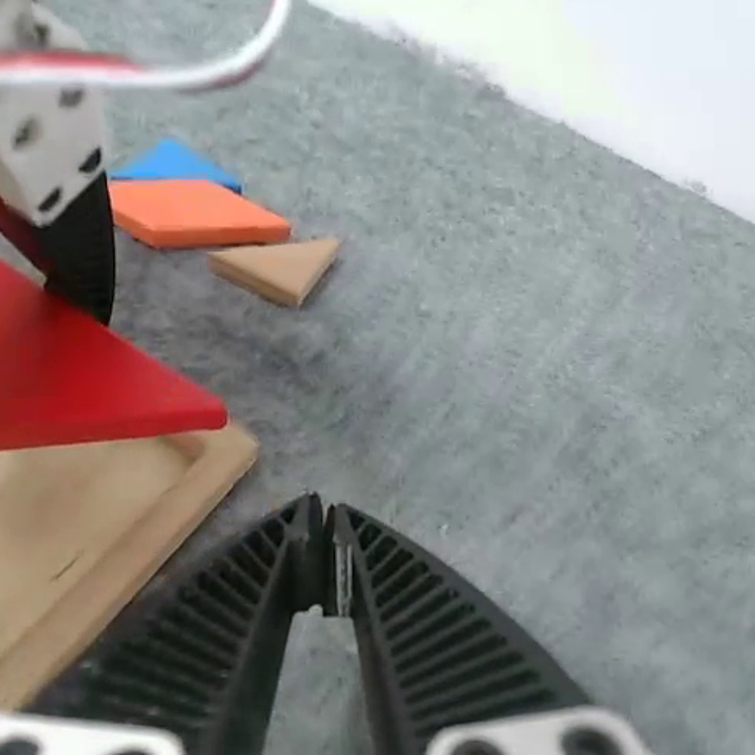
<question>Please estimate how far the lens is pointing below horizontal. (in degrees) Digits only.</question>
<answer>49</answer>
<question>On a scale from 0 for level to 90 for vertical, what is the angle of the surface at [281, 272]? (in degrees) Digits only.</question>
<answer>3</answer>
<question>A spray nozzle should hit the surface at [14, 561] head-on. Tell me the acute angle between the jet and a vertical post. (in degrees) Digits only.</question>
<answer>2</answer>
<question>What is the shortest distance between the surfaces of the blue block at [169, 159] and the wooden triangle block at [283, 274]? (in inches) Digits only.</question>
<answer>1.2</answer>
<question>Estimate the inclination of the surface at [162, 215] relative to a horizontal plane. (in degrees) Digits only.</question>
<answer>3</answer>
